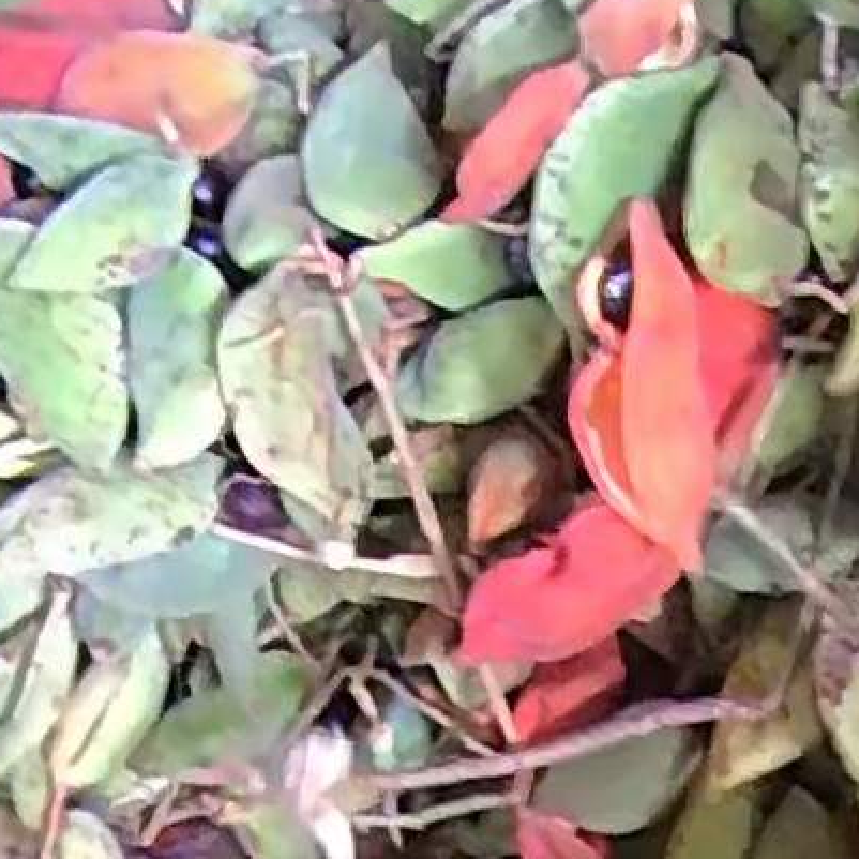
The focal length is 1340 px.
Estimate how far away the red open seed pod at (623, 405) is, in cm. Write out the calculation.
Edges: (653, 203), (490, 665)
Physical size ≈ 15.3 cm
Size in the image = √((653 - 490)² + (665 - 203)²) = 490 px
Depth = focal length × physical size / size in the image = 1340 × 15.3 / 490 = 41.8 cm
